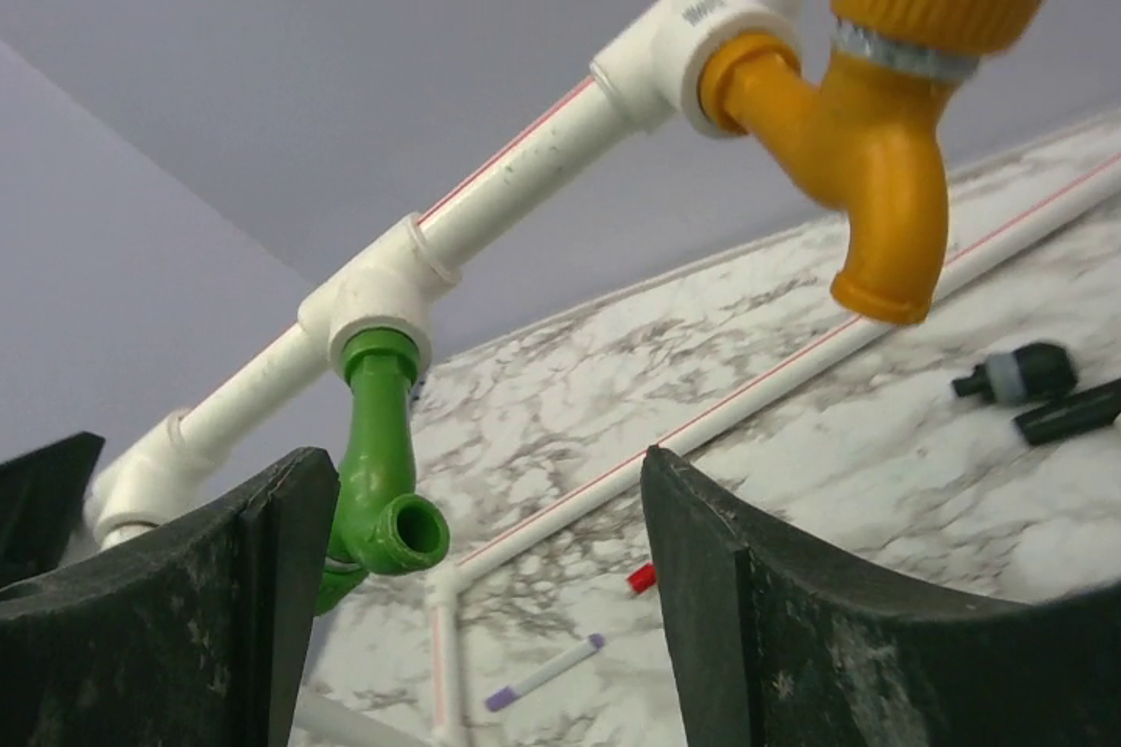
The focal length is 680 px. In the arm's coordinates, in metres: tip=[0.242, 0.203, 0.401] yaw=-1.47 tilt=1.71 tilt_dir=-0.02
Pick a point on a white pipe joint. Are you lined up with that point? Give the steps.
White pipe joint: at (380, 294)
Going straight down, the gripper lands: below the image
Offset right in the image ~ -0.046 m
Offset up in the image ~ 0.103 m
Image right, in the arm's axes = (cos(yaw), sin(yaw)) = (cos(-1.47), sin(-1.47)) = (0.101, -0.995)
Image up, in the arm's axes = (-sin(yaw), cos(yaw)) = (0.995, 0.101)
Move = offset right * image right + offset up * image up = -0.046 * (0.101, -0.995) + 0.103 * (0.995, 0.101) = (0.098, 0.056) m
New position = tip + move = (0.242, 0.203) + (0.098, 0.056) = (0.340, 0.259) m
Distance to move = sqrt(0.098**2 + 0.056**2) = 0.113 m
Lined up (within 0.02 m)? 0.113 >= 0.02, so no
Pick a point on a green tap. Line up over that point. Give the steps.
Green tap: at (388, 528)
Going straight down, the gripper lands: below the image
Offset right in the image ~ -0.042 m
Offset up in the image ~ 0.008 m
Image right, in the arm's axes = (cos(yaw), sin(yaw)) = (cos(-1.47), sin(-1.47)) = (0.101, -0.995)
Image up, in the arm's axes = (-sin(yaw), cos(yaw)) = (0.995, 0.101)
Move = offset right * image right + offset up * image up = -0.042 * (0.101, -0.995) + 0.008 * (0.995, 0.101) = (0.004, 0.043) m
New position = tip + move = (0.242, 0.203) + (0.004, 0.043) = (0.246, 0.246) m
Distance to move = sqrt(0.004**2 + 0.043**2) = 0.043 m
Lined up before moving (within 0.02 m)? 0.043 >= 0.02, so no
